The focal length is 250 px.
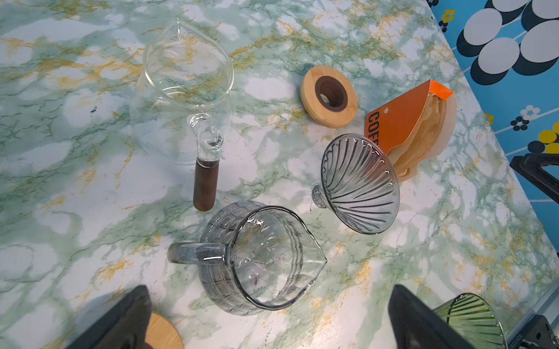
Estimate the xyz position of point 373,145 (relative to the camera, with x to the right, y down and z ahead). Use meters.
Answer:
(0.117, -0.035, 0.312)

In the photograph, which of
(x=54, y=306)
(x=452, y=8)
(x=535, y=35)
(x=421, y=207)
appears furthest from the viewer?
(x=452, y=8)

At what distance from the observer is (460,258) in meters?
0.441

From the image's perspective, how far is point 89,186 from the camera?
24.6 cm

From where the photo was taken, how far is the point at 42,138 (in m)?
0.237

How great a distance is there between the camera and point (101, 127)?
0.262m

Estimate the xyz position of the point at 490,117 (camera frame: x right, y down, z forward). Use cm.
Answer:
(53.8, -13.8, 64.5)

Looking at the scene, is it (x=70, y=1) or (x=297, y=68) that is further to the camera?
(x=297, y=68)

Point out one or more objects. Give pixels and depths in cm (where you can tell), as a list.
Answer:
- dark wooden handle (206, 186): 22.7 cm
- open orange box (411, 124): 34.3 cm
- grey ribbed glass dripper (359, 182)
- grey glass pitcher (259, 256)
- green glass dripper (475, 324)

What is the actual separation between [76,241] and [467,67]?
0.881 metres

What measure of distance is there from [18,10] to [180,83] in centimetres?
18.5

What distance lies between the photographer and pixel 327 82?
389 millimetres

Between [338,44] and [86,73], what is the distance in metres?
0.407

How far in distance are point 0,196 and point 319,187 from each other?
340 millimetres

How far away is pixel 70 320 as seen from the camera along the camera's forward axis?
21.9cm

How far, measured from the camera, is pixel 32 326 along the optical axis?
20.7cm

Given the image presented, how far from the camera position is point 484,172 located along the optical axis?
1.768 feet

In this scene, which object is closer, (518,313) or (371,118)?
(371,118)
